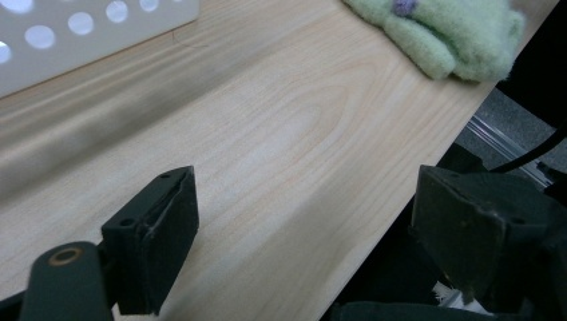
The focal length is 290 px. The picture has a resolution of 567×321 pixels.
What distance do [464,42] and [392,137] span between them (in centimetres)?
8.3

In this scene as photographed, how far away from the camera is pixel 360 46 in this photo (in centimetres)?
18.1

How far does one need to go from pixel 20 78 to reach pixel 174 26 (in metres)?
0.070

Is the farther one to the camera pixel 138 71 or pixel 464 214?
pixel 138 71

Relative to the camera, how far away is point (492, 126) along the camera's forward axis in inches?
48.20

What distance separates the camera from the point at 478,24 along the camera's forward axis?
0.175 meters

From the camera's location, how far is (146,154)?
119 millimetres

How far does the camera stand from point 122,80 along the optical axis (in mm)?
132

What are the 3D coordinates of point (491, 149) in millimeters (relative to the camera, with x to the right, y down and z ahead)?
(834, -47, 1156)

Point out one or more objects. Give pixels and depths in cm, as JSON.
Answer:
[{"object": "perforated basket wall", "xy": [67, 34], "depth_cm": 11.2}]

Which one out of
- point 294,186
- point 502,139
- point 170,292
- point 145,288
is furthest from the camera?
point 502,139

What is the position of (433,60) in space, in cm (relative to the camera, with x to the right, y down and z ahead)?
(9.2, -6.1, 17.7)

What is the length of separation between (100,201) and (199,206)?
0.036 m

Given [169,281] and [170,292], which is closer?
[169,281]

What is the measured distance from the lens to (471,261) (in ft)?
0.228

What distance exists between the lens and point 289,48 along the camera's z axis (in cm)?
16.6

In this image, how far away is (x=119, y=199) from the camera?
10.9 cm

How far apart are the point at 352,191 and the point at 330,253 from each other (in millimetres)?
30
